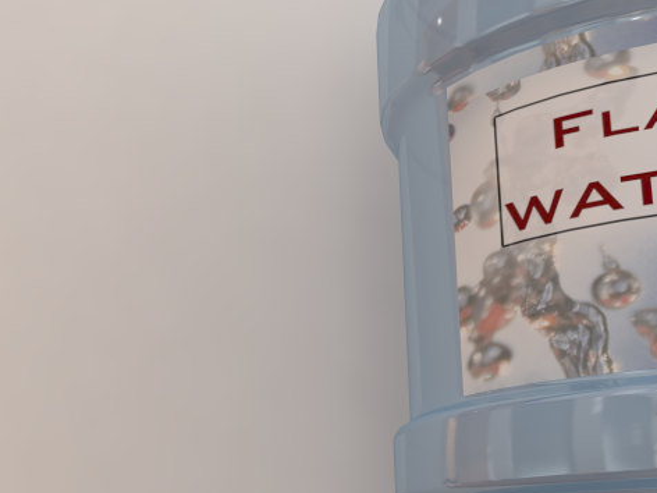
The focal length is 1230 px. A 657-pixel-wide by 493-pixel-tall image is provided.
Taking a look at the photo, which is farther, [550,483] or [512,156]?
[512,156]

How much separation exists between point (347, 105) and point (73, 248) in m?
0.25

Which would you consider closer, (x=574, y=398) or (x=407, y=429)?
(x=574, y=398)

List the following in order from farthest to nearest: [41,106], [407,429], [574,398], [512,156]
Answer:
[41,106] → [407,429] → [512,156] → [574,398]

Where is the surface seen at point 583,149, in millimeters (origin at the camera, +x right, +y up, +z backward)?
(121, 46, -596)

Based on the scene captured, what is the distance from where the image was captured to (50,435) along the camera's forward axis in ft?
2.99

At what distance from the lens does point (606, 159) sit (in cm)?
59

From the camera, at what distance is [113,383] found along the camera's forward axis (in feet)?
3.04

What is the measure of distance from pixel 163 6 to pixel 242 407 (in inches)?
13.2

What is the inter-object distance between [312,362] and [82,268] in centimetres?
19

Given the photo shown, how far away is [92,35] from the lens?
998 mm

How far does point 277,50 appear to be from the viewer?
101cm

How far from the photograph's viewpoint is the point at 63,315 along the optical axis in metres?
0.94

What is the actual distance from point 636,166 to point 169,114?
493 millimetres

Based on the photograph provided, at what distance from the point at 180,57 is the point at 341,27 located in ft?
0.45

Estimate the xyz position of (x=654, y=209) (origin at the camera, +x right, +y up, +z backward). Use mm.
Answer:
(148, 17, -573)

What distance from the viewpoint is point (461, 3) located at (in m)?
0.65

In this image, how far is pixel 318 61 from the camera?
3.33ft

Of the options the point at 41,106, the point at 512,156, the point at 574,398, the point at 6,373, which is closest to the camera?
the point at 574,398

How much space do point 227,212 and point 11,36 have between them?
0.23m

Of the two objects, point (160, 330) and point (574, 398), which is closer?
point (574, 398)

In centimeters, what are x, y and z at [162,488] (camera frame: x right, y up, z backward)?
(-12, -18, -91)

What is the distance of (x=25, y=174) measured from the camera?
962 millimetres
